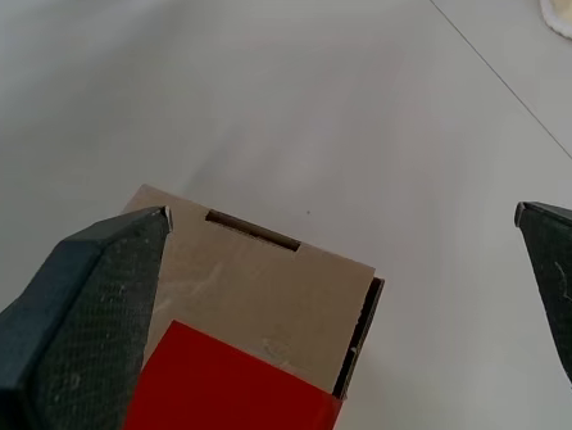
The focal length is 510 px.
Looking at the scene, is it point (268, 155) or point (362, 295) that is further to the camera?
point (268, 155)

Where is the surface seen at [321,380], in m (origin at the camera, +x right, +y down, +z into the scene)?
(0.010, 0.044, 0.138)

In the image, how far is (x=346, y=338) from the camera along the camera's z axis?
0.145 m

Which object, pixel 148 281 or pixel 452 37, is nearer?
pixel 148 281

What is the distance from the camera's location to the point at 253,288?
0.160 m

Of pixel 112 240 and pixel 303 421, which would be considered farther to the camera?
pixel 303 421

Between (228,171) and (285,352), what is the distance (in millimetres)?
145

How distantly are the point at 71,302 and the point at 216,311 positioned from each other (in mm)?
91

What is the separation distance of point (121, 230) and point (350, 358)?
0.082 metres

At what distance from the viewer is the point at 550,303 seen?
88 mm

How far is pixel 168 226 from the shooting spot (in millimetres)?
108

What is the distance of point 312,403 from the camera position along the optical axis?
5.09 inches

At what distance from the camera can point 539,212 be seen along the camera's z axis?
0.093 metres

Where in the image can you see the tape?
(223, 412)

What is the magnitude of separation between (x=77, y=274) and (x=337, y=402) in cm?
8.4

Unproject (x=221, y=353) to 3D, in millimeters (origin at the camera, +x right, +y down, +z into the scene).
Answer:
(-17, 37, 138)

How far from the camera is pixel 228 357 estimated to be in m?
0.138

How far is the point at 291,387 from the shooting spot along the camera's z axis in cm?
13.2
